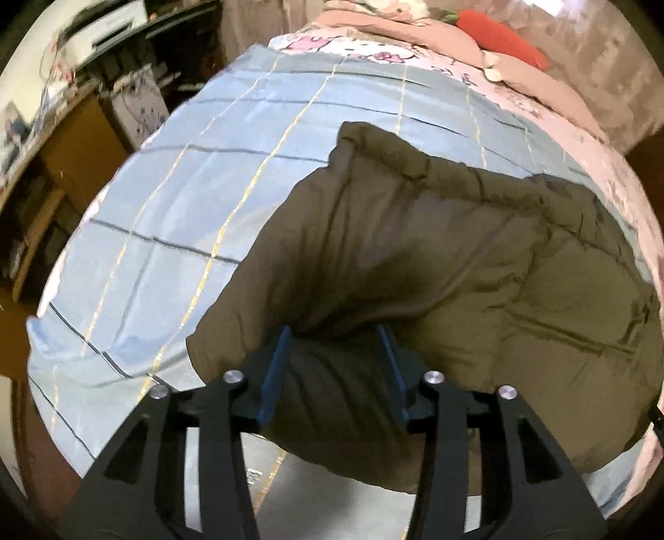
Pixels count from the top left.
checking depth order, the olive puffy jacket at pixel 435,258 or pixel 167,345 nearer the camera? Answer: The olive puffy jacket at pixel 435,258.
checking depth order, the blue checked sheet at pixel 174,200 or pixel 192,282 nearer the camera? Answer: Pixel 192,282.
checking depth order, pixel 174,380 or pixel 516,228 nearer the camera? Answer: Pixel 516,228.
